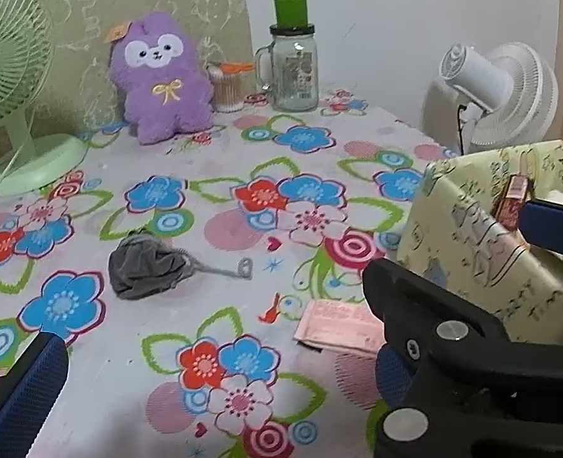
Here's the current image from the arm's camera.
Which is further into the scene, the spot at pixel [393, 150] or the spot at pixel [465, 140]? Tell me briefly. The spot at pixel [465, 140] is farther.
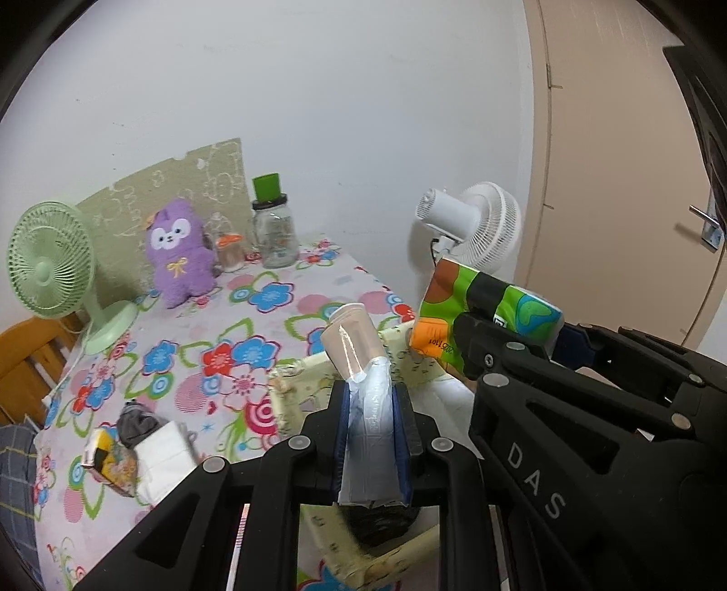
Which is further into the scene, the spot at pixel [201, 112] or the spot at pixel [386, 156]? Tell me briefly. The spot at pixel [386, 156] is farther.
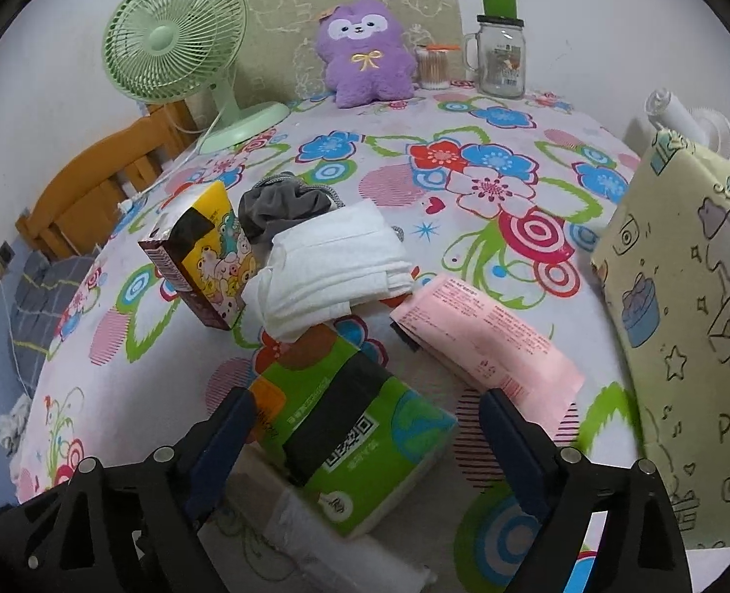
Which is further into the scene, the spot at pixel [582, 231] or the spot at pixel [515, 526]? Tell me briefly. The spot at pixel [582, 231] is farther.
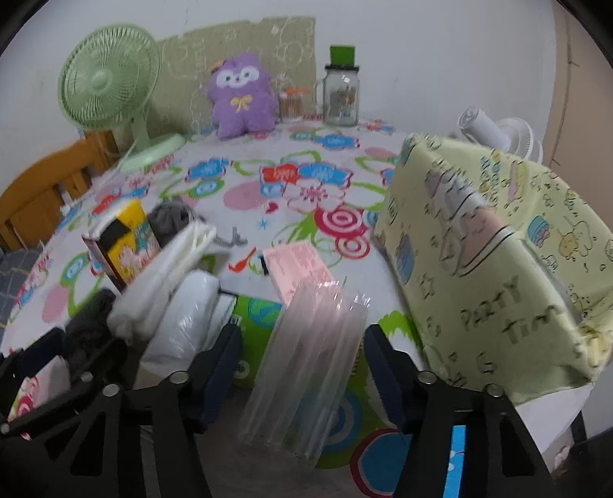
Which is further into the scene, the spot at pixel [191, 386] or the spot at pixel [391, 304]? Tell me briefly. The spot at pixel [391, 304] is farther.
